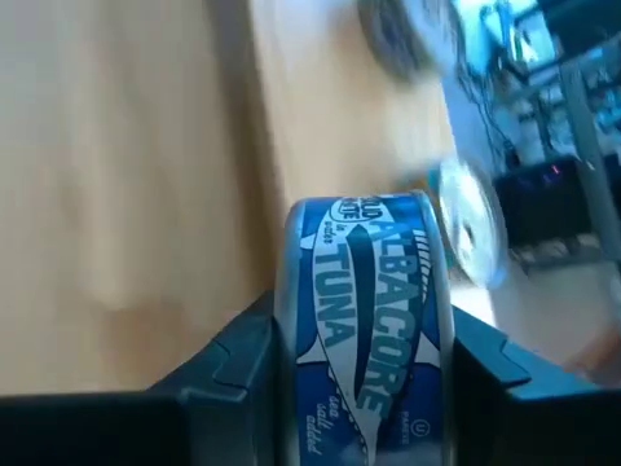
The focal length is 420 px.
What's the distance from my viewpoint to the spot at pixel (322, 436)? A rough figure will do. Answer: 7 cm.
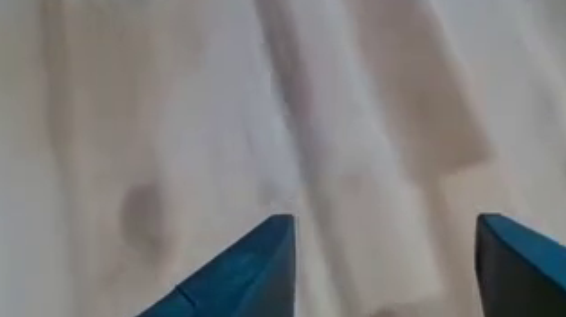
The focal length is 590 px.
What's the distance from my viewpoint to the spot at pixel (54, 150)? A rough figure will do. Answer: 25 cm.
